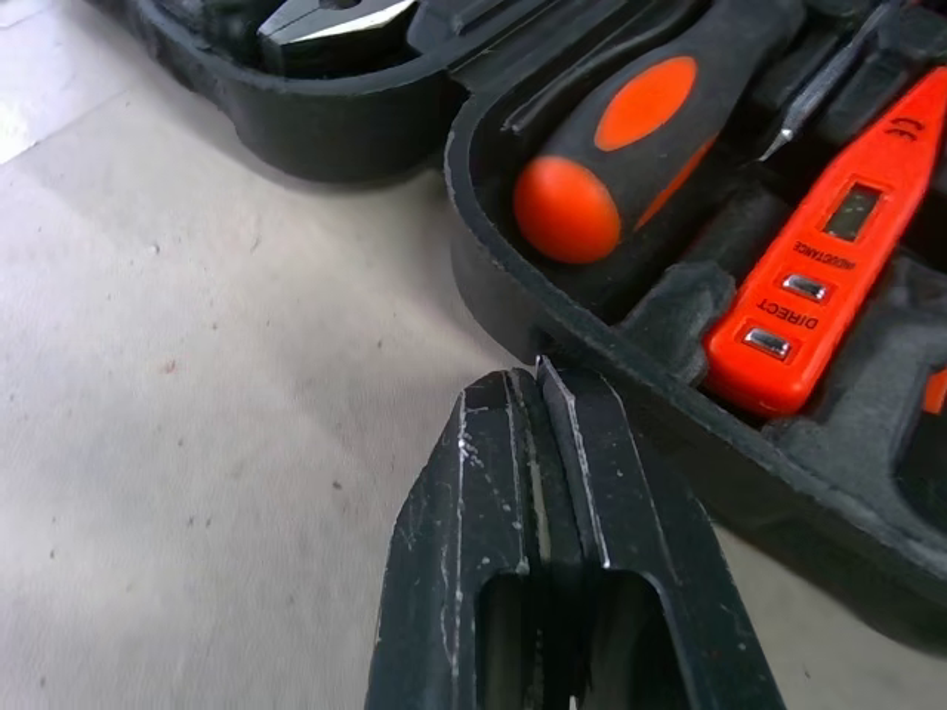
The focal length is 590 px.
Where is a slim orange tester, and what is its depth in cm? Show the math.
Location: (830, 252)
Opposite edges: (796, 207), (883, 265)
Span in the image = √((883 - 796)² + (265 - 207)²) = 105 px
Physical span ≈ 1.8 cm
Distance from the camera = focal length × physical span / span in the image = 590 × 1.8 / 105 = 10.1 cm
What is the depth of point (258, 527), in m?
0.097
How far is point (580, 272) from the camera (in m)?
0.116
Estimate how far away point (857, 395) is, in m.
0.091
